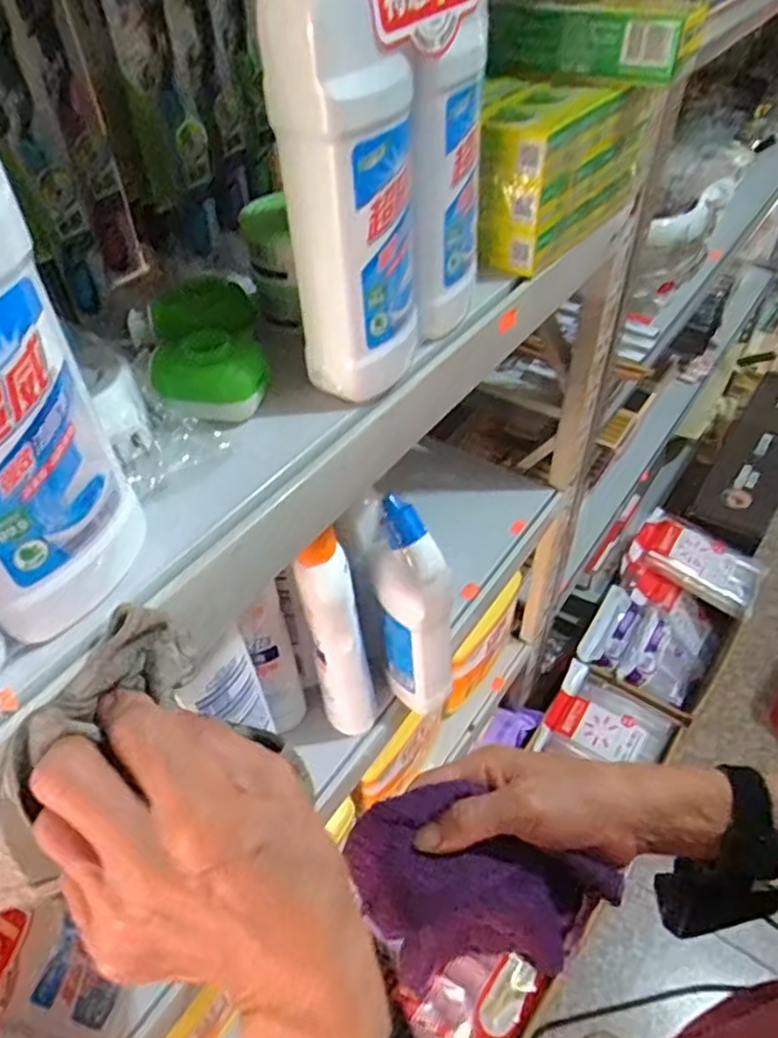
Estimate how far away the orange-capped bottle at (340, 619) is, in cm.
56.8
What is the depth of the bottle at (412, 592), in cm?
58.3
